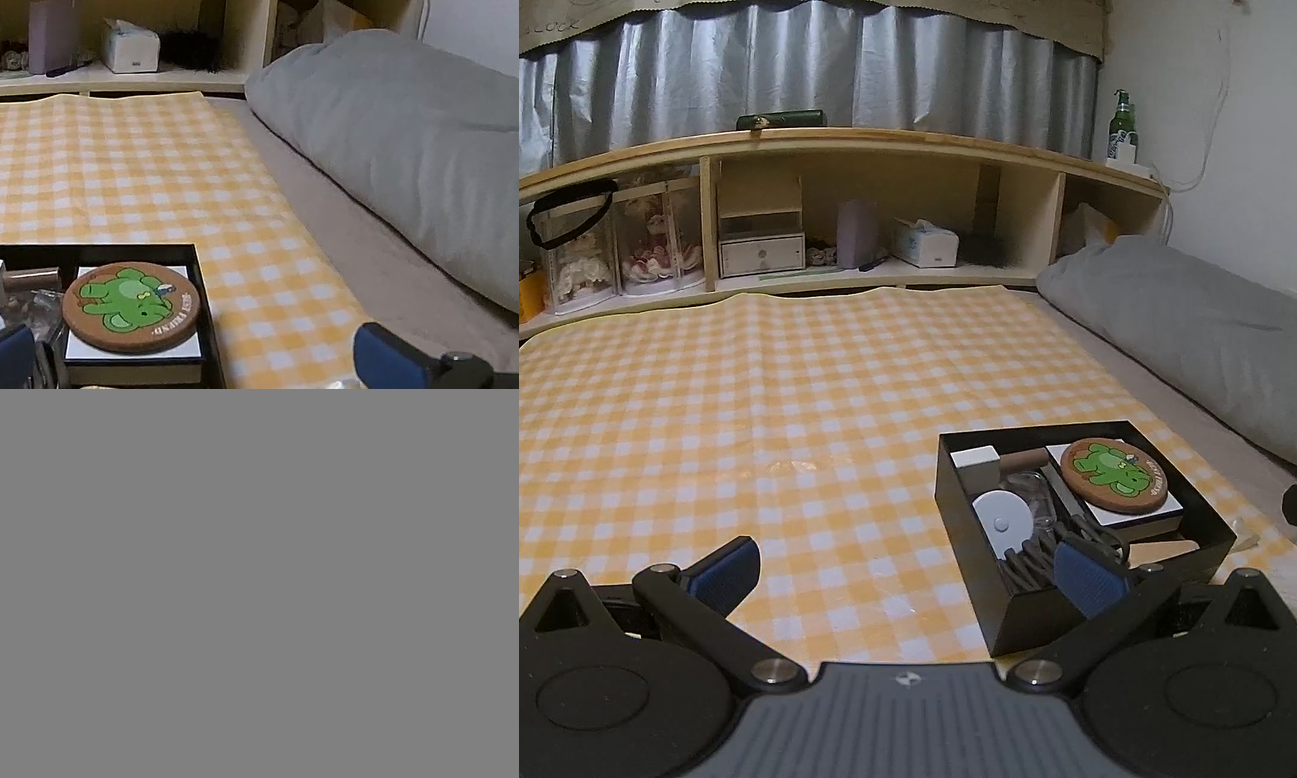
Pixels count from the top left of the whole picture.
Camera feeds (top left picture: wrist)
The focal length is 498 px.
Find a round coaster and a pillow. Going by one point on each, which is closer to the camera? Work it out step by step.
Round coaster: at (131, 306), depth ≈ 33.8 cm
Pillow: at (487, 155), depth ≈ 48.3 cm
Comparison: 33.8 < 48.3
Closer: round coaster
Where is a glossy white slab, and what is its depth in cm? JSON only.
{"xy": [134, 352], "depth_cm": 30.6}
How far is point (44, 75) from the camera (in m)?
0.883
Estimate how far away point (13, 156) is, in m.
0.649
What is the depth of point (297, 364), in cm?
37.4
